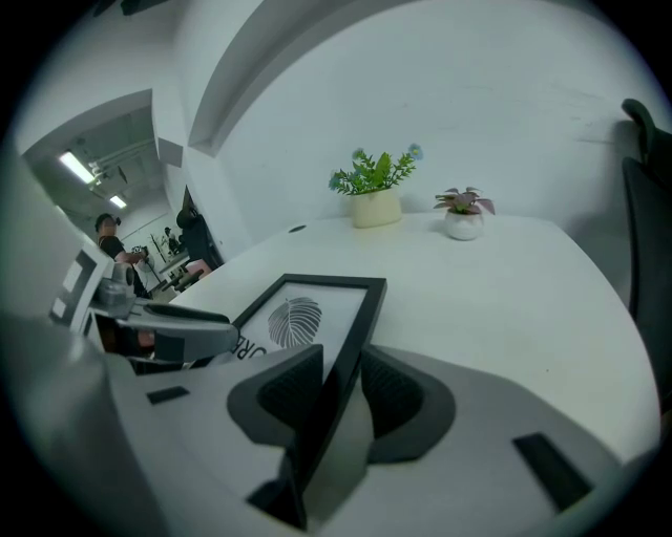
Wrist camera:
Relative to the camera, the spot at pixel (318, 214) sits at a depth of 59.0 cm.
Relative to the camera, the spot at pixel (466, 237) sits at a depth of 20.5 cm.
Relative to the camera, the spot at pixel (260, 159) sits at a depth of 59.1 cm.
Relative to the camera, the spot at pixel (386, 219) sits at a depth of 34.5 cm.
Relative to the camera, the spot at pixel (286, 194) sits at a depth of 62.7 cm.
Relative to the camera, the spot at pixel (312, 312) sits at a depth of 14.8 cm.
Judging by eye, the spot at pixel (329, 162) is 44.7 cm from the camera.
